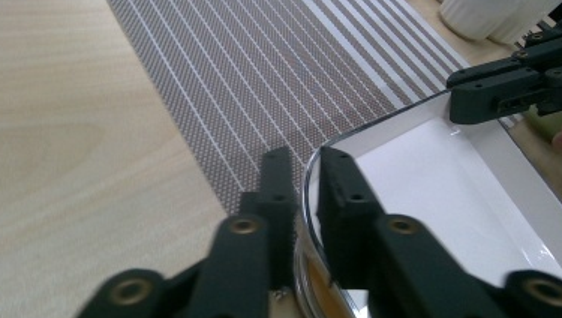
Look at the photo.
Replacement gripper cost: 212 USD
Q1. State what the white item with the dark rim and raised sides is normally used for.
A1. Holding or serving food or small items.

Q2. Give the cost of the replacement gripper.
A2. The replacement gripper costs 212 USD.

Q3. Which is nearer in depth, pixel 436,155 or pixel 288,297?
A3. pixel 288,297

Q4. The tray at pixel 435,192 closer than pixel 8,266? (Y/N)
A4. N.

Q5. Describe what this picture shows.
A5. Black gripper fingers are at the dark rim of a white tray, next to a striped grey mat on a light wooden surface, with another black gripper at the right.

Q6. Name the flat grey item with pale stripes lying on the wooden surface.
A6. It is a woven placemat or table mat.

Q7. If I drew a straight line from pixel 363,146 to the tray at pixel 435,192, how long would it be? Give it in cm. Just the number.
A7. 5.3

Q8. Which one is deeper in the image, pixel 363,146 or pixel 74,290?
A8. pixel 363,146

